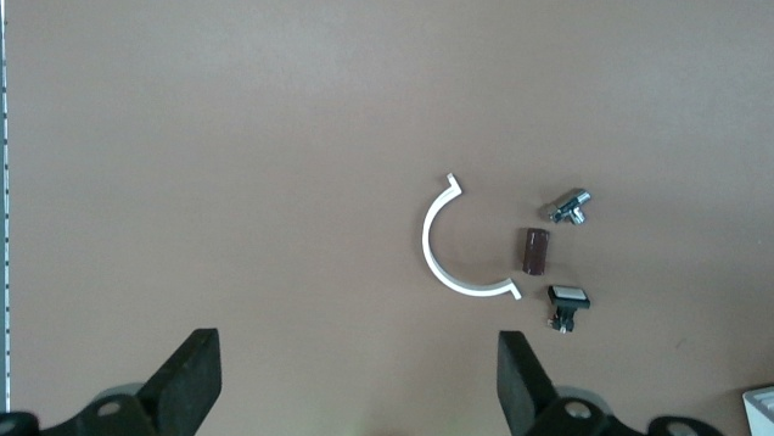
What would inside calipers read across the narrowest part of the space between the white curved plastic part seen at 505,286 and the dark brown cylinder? 2.2 cm
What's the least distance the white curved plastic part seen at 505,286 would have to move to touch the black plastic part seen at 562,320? 4.3 cm
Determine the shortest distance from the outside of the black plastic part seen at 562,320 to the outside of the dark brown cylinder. 3.0 cm
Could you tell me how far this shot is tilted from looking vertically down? 15 degrees
